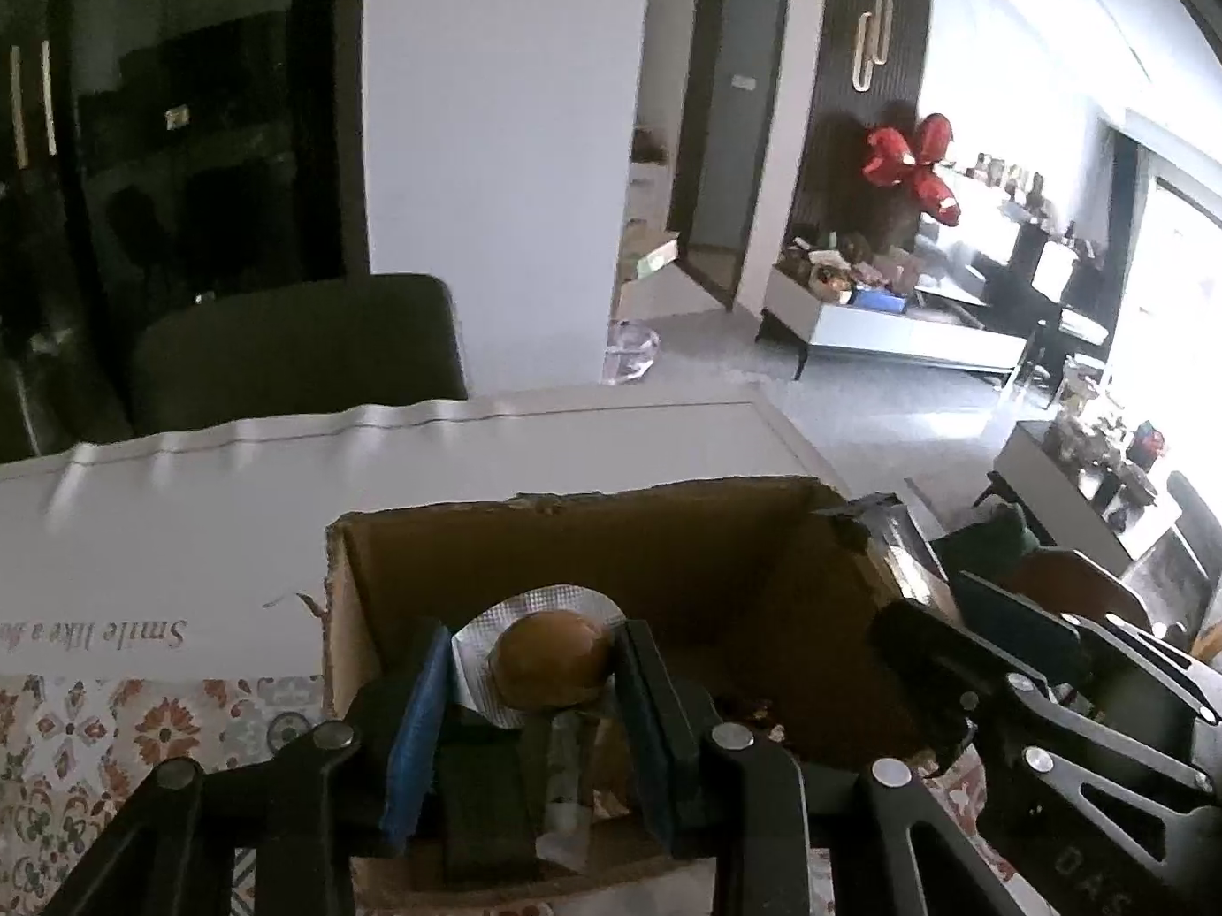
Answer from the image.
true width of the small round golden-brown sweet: 1.0 in.
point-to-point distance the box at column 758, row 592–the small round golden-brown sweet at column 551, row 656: 9.0 in.
